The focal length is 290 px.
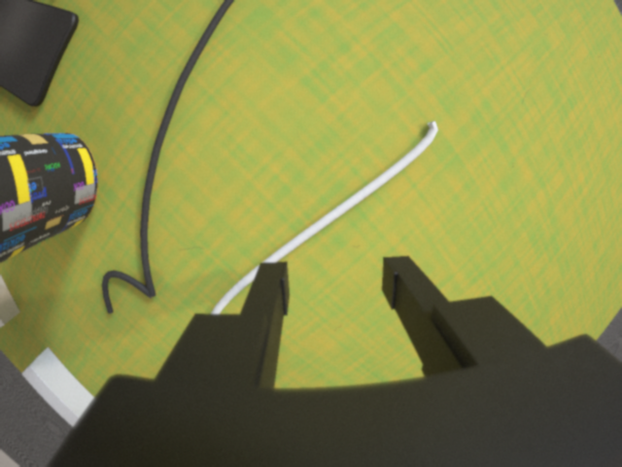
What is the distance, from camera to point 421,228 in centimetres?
18.1

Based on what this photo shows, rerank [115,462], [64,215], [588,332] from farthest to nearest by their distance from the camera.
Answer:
[588,332] > [64,215] > [115,462]

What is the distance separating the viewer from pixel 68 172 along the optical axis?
12.5 cm

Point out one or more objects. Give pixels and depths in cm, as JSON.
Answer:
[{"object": "can", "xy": [43, 188], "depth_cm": 10.4}, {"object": "block", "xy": [57, 386], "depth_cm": 18.1}]

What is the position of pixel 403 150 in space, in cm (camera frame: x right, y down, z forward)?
(5.6, -5.0, 16.6)

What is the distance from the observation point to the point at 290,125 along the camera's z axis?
6.26 inches

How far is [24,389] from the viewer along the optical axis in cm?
98.0

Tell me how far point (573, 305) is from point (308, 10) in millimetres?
356

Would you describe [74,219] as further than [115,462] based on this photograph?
Yes

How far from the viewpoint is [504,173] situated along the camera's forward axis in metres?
0.174

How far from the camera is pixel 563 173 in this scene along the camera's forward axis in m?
0.176

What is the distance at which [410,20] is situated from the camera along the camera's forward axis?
0.143m

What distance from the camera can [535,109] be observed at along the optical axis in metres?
0.161

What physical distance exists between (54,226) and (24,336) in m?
0.204

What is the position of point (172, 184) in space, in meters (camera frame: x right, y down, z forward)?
(-0.084, -0.030, 0.164)

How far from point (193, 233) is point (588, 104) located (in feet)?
1.105

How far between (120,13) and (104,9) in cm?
1.7

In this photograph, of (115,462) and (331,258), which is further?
(331,258)
